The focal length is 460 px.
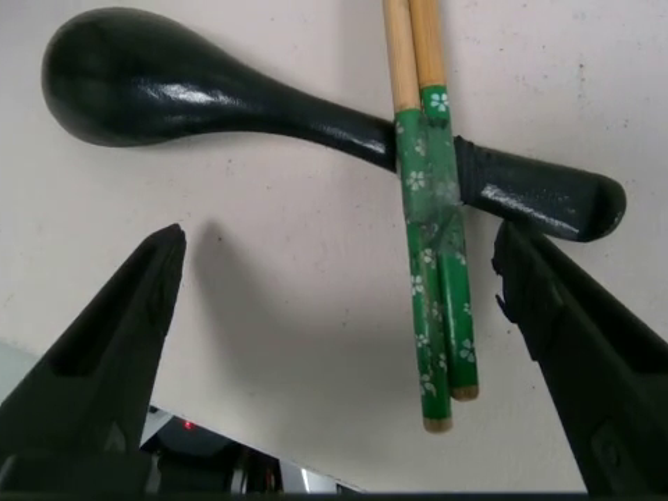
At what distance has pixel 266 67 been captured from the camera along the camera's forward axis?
0.378 feet

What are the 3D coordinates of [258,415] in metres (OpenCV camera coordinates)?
(-0.020, 0.044, 0.119)

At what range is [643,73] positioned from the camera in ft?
0.359

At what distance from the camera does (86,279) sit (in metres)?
0.118

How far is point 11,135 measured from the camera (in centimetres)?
11.8

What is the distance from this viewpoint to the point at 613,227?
11.0 centimetres

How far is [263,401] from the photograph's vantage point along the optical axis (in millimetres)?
117

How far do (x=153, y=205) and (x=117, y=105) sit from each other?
0.084ft

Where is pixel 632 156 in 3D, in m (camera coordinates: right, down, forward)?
(0.070, -0.022, 0.110)

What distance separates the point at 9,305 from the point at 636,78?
0.556 feet

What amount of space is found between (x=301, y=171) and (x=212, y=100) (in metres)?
0.027

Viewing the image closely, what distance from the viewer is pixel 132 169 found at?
11.6 cm

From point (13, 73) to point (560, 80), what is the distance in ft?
0.463

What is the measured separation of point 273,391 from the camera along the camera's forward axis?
115mm

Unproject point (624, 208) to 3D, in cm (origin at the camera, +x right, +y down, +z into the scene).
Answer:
(6.8, -1.0, 11.0)

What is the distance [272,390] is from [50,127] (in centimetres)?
9.1

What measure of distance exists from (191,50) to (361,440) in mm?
105

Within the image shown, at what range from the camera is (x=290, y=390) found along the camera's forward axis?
11.5 centimetres
